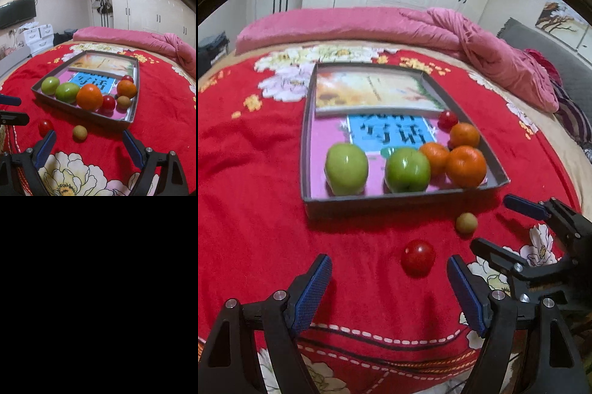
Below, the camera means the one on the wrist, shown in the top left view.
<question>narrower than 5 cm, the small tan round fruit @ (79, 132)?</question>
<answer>yes</answer>
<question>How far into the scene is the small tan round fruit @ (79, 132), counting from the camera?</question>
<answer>about 5.4 in</answer>
